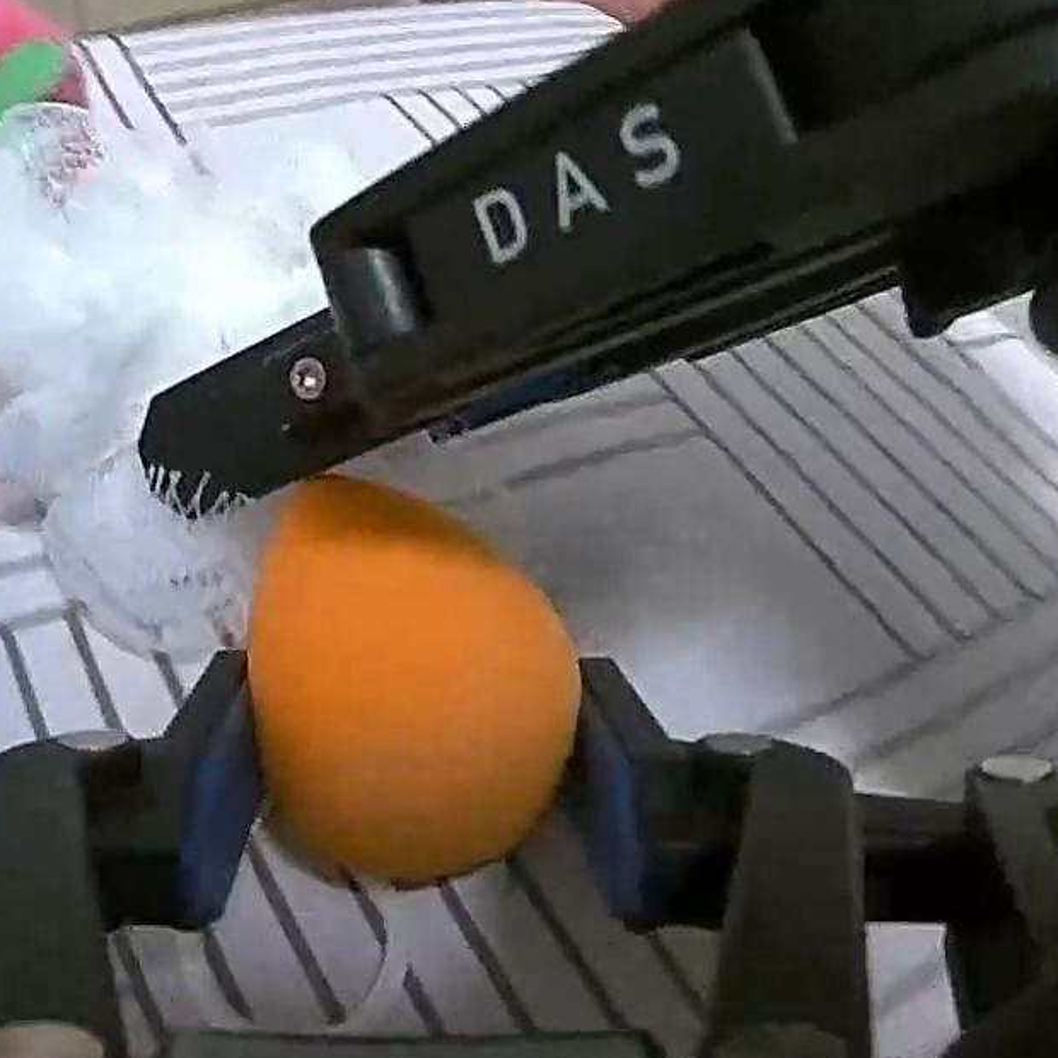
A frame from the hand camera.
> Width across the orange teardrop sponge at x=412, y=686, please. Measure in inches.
Probably around 1.4 in.
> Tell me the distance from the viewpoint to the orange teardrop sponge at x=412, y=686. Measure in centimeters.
That's 12.8 cm.
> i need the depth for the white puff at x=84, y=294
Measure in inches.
Roughly 6.7 in.
